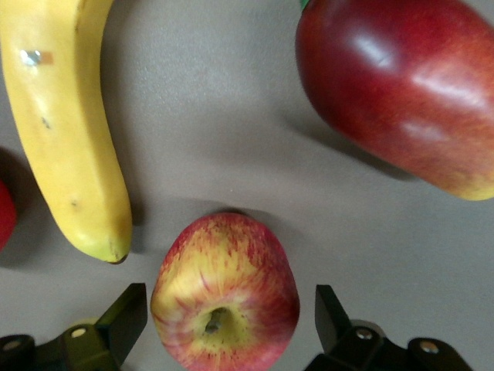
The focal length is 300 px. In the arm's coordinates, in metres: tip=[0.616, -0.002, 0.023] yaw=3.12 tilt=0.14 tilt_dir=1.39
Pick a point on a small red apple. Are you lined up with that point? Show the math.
Small red apple: pixel (225, 292)
Going straight down, the gripper lands at: (230, 302)
Error right in the image ≈ 0.002 m
Error up in the image ≈ 0.029 m
Image right, in the arm's axes = (cos(yaw), sin(yaw)) = (cos(3.12), sin(3.12)) = (-1.000, 0.022)
Image up, in the arm's axes = (-sin(yaw), cos(yaw)) = (-0.022, -1.000)
Move = error right · image right + error up · image up = 0.002 · (-1.000, 0.022) + 0.029 · (-0.022, -1.000) = (-0.003, -0.029) m
Target = tip + move = (0.616, -0.002) + (-0.003, -0.029) = (0.613, -0.031) m
Length of the move = √((-0.003)² + (-0.029)²) = 0.029 m
Lined up (within 0.02 m)? 0.029 ≥ 0.02, so no
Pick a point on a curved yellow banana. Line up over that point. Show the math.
Curved yellow banana: pixel (68, 127)
Going straight down, the gripper lands at: (230, 302)
Error right in the image ≈ -0.068 m
Error up in the image ≈ 0.096 m
Image right, in the arm's axes = (cos(yaw), sin(yaw)) = (cos(3.12), sin(3.12)) = (-1.000, 0.022)
Image up, in the arm's axes = (-sin(yaw), cos(yaw)) = (-0.022, -1.000)
Move = error right · image right + error up · image up = -0.068 · (-1.000, 0.022) + 0.096 · (-0.022, -1.000) = (0.066, -0.097) m
Target = tip + move = (0.616, -0.002) + (0.066, -0.097) = (0.682, -0.099) m
Length of the move = √(0.066² + (-0.097)²) = 0.117 m
Lined up before the move (within 0.02 m)? 0.117 ≥ 0.02, so no
